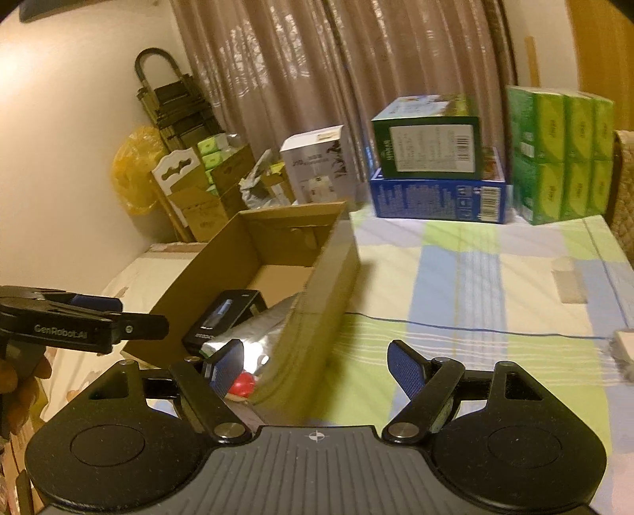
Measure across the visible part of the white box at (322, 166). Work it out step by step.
Real span ~ 14.5 cm
Edges: (287, 173), (352, 162)
Span in pixels = sqrt((352 - 287)**2 + (173 - 162)**2) = 66 px
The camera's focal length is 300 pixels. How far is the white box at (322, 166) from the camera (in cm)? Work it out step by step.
Distance from the camera = focal length * real span / span in pixels = 300 * 14.5 / 66 = 65.9 cm
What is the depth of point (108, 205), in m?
1.33
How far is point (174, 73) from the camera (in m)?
1.54
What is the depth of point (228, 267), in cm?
51.0
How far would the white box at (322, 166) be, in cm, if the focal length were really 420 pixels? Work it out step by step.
Distance from the camera = focal length * real span / span in pixels = 420 * 14.5 / 66 = 92.3 cm
